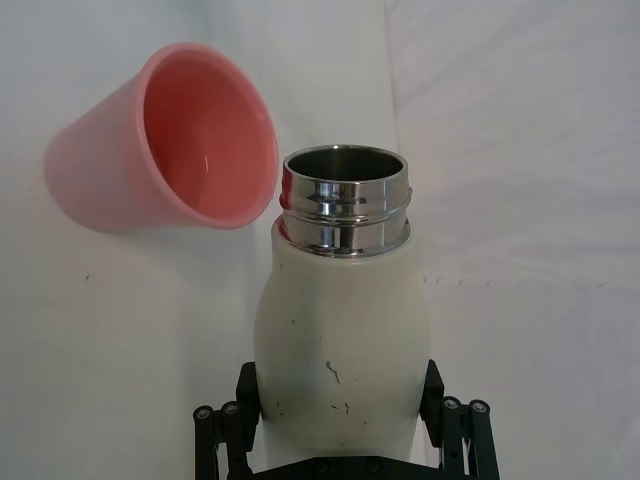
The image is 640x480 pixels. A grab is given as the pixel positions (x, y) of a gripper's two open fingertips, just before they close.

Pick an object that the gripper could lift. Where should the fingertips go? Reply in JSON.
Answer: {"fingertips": [[120, 42], [217, 251]]}

